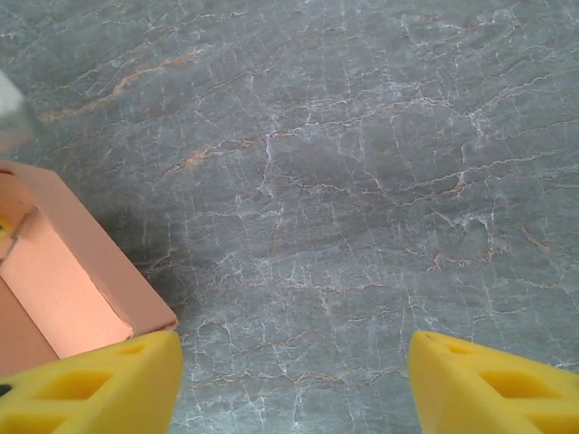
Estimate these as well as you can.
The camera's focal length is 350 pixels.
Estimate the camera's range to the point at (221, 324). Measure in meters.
The point at (221, 324) sits about 0.241 m away.
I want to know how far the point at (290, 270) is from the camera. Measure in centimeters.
Close to 24.1 cm.
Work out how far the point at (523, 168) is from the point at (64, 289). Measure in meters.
About 0.318 m.
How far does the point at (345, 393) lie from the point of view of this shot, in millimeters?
The depth is 213 mm.
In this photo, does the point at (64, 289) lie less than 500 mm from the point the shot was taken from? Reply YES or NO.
YES
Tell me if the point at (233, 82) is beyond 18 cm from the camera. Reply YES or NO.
YES
